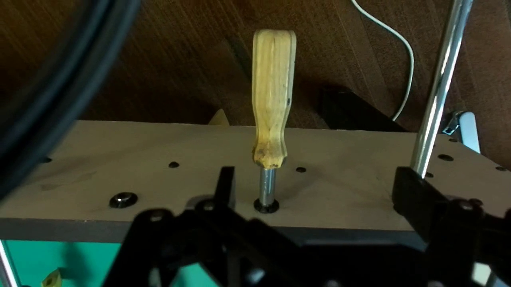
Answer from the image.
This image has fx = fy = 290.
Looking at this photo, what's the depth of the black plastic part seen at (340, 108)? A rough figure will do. Looks like 85 centimetres.
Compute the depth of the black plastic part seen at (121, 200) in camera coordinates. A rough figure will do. The depth is 30 centimetres.
